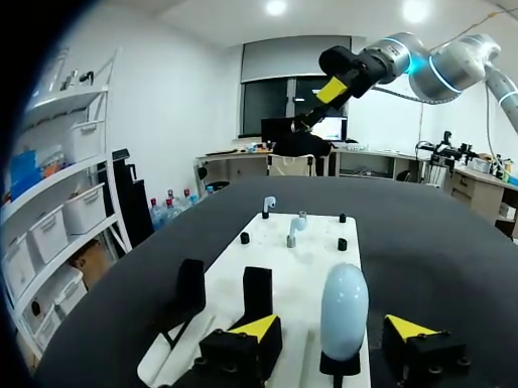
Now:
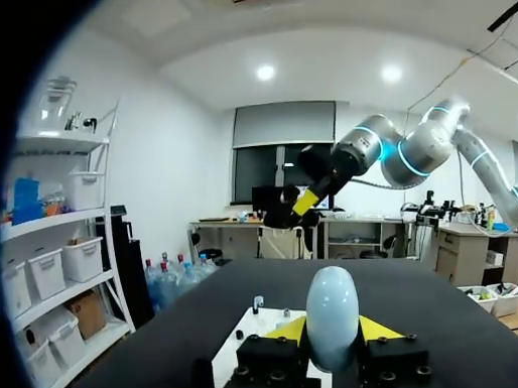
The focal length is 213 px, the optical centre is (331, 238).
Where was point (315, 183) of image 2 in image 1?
[341, 74]
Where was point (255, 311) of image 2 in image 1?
[265, 216]
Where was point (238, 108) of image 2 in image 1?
[245, 44]
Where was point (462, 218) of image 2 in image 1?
[477, 165]
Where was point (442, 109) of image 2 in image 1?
[474, 39]
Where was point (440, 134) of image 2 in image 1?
[475, 55]
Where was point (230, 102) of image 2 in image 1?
[236, 39]
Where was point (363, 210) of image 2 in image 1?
[376, 144]
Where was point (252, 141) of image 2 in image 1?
[261, 75]
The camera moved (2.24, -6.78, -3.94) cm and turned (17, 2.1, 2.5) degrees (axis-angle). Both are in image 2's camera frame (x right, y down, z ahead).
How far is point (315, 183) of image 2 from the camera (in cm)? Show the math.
Match in image 1: (341, 74)
Lens distortion: too large to triangulate
Estimated depth ~ 34.6 cm
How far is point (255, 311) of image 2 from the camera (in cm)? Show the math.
Match in image 1: (265, 216)
Lens distortion: too large to triangulate
Estimated depth ~ 34.9 cm
